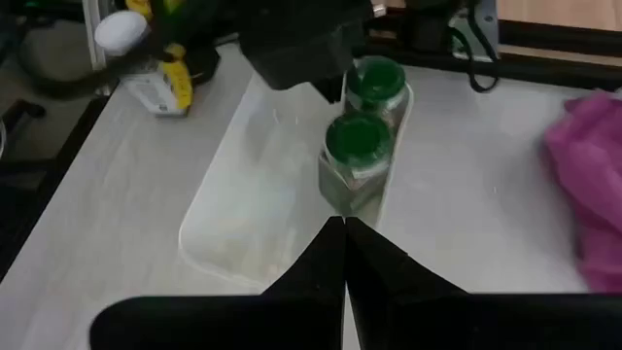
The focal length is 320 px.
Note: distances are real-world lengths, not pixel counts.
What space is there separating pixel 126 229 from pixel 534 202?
1.307 ft

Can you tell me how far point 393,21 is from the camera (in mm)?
378

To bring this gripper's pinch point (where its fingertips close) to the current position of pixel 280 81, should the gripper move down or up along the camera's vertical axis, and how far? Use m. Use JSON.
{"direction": "up", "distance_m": 0.065}

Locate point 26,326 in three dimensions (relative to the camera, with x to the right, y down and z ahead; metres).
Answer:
(-0.256, 0.133, 0.278)

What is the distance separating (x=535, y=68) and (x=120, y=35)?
423mm

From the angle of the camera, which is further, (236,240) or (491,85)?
(491,85)

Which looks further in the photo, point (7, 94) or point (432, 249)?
point (7, 94)

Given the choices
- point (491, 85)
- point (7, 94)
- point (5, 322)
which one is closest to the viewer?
point (5, 322)

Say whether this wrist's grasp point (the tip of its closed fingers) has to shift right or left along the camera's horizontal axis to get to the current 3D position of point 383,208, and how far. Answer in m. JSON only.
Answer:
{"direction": "right", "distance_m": 0.055}

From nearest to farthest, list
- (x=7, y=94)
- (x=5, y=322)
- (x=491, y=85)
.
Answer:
1. (x=5, y=322)
2. (x=491, y=85)
3. (x=7, y=94)

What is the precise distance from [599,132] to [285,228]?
0.320 m

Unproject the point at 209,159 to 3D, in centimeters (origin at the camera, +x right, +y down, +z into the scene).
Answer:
(-11.3, -1.8, 33.8)

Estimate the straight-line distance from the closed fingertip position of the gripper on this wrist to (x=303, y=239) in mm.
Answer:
193

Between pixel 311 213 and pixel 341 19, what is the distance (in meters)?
0.206

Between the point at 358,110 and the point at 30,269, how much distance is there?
13.41 inches

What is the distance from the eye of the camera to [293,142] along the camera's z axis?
0.341 metres

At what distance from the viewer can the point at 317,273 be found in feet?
0.214

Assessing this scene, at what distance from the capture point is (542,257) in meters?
0.280

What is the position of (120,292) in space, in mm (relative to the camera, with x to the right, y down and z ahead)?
(-178, 106, 286)

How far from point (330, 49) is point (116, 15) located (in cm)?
24.5

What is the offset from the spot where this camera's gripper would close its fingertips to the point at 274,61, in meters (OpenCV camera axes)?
(-0.029, -0.070, 0.033)

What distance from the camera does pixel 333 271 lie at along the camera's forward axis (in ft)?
0.218

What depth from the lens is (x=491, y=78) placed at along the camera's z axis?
0.363 meters

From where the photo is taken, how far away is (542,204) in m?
0.299

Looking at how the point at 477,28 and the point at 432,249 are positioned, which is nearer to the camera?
the point at 432,249

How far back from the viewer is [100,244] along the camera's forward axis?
305 millimetres

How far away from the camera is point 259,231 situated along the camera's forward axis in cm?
30.2
